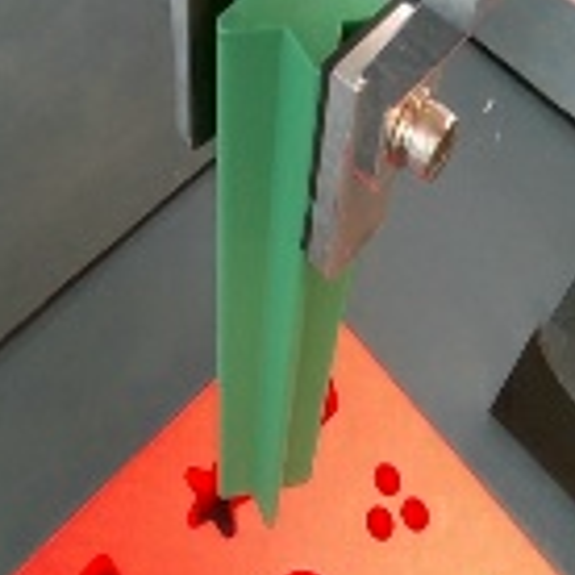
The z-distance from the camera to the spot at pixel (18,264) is 43 centimetres.
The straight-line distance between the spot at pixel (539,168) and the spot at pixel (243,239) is 46 centimetres.
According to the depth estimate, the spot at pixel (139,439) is 41 centimetres from the camera.
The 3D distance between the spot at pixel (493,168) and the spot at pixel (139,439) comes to 33 centimetres.
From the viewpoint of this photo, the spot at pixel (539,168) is 56 centimetres away.
